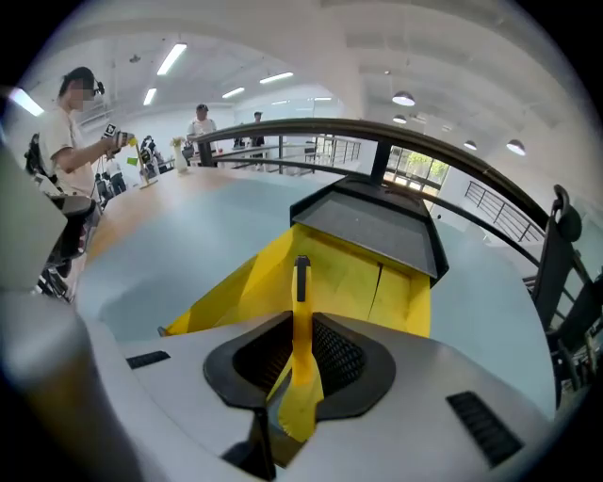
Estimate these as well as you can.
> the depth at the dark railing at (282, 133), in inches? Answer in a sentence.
The distance between the lens and the dark railing at (282, 133) is 25.5 in.
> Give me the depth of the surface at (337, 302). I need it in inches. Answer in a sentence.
The range from the camera to the surface at (337, 302) is 6.6 in.
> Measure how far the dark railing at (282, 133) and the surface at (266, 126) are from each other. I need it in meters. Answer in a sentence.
Taking depth into account, the dark railing at (282, 133) and the surface at (266, 126) are 0.108 m apart.
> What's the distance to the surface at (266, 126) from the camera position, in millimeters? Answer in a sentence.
The camera sees the surface at (266, 126) at a depth of 647 mm.
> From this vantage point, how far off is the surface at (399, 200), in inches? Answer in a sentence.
The surface at (399, 200) is at a depth of 9.8 in.
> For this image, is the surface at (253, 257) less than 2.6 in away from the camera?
No
